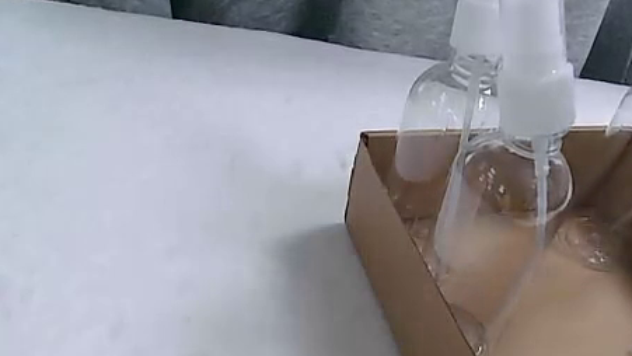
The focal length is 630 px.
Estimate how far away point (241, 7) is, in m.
0.462
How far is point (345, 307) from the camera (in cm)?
27.9
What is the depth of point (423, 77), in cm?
24.8
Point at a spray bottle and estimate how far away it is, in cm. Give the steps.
Pixel: (510, 177)
Opposite edges: (461, 149), (570, 179)
Size in the image = √((570 - 461)² + (179 - 149)²) = 113 px
True size ≈ 3.8 cm
Distance from the camera = focal length × true size / size in the image = 630 × 3.8 / 113 = 21.2 cm
